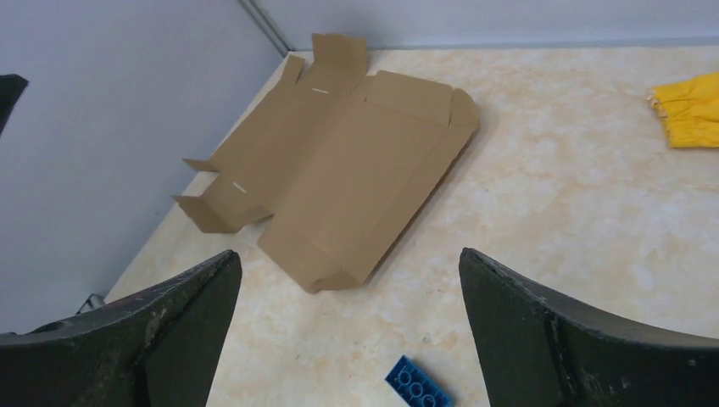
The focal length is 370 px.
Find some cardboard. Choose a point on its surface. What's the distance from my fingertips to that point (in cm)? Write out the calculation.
Where the fingertips would meet: at (349, 256), depth ≈ 14.9 cm
Cardboard: at (333, 161), depth ≈ 62.0 cm
Ahead = object depth - fingertip depth = 62.0 - 14.9 = 47.1 cm
Right of the fingertips ≈ -4.0 cm
Down from the fingertips ≈ -9.5 cm
Straight-line distance = √(ahead² + right² + down²) = √(47.1² + (-4.0)² + (-9.5)²) = 48.2 cm
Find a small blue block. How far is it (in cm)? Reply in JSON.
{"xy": [410, 381], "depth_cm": 36.0}
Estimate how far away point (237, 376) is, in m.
0.491
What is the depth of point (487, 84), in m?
0.541
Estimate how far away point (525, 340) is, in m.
0.093
